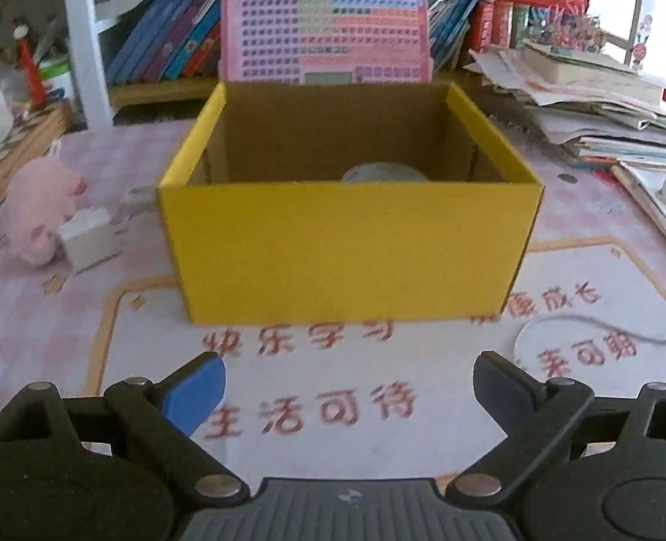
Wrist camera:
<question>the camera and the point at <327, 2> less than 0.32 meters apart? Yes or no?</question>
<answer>no</answer>
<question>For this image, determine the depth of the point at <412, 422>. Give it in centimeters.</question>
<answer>26.5 centimeters</answer>
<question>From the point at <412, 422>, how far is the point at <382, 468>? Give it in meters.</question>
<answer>0.038 meters</answer>
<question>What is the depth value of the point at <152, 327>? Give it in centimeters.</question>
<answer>31.8 centimeters</answer>
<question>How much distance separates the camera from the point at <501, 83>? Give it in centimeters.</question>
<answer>53.2 centimeters</answer>
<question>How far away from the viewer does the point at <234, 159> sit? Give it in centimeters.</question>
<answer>45.9 centimeters</answer>
